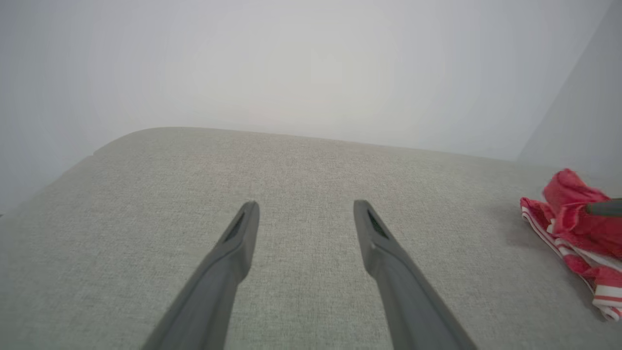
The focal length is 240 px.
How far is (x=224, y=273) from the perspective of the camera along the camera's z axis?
70 millimetres

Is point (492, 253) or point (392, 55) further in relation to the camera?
point (392, 55)

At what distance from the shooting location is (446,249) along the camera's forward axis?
24.2 centimetres

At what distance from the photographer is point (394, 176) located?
347 millimetres

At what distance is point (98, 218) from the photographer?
0.24 metres

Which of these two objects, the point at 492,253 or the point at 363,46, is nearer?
the point at 492,253

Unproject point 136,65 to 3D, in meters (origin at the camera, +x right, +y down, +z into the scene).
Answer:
(-0.416, -0.243, 0.556)

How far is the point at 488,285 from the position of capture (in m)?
0.21

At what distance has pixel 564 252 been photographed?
23.4 cm

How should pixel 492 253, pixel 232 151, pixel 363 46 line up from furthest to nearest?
pixel 363 46
pixel 232 151
pixel 492 253

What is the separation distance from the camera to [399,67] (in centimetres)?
56.9

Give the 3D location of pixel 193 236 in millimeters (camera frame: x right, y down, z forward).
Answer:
(-114, 67, 231)

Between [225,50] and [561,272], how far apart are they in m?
0.67

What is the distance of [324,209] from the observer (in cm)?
27.5

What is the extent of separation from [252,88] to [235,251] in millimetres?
570

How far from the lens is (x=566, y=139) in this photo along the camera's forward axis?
0.65 meters

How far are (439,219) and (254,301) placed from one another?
0.22 metres

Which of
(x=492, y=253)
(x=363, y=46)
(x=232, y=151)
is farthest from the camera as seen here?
(x=363, y=46)

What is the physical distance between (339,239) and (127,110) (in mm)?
668

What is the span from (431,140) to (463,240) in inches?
18.95

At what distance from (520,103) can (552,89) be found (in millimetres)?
88

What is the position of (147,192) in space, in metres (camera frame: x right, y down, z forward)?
(-0.197, 0.030, 0.284)

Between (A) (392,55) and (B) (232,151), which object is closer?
(B) (232,151)
